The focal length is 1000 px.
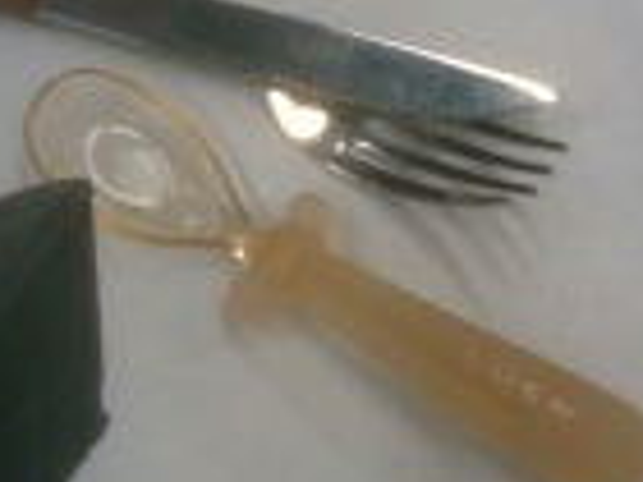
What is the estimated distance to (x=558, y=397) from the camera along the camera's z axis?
16.6 cm

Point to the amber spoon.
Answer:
(351, 300)

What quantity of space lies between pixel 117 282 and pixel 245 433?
38 mm

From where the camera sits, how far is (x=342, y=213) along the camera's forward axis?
0.639ft

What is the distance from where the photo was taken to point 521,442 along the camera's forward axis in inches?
6.56

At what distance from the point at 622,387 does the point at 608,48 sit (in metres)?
0.071

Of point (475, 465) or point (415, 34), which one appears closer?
point (475, 465)

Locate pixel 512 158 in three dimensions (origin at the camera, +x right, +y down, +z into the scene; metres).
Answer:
(0.037, -0.016, 0.193)

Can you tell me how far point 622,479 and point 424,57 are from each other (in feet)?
0.285

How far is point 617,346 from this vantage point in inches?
7.22

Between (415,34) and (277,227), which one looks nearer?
(277,227)

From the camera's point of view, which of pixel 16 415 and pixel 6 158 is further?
pixel 6 158

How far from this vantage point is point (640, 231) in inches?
7.51

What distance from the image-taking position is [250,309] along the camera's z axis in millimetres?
186

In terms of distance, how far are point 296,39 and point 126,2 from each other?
37 mm

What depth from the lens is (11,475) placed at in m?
0.079

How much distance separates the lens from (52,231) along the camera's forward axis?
0.289ft

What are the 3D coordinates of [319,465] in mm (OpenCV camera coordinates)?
(0, 39, 179)
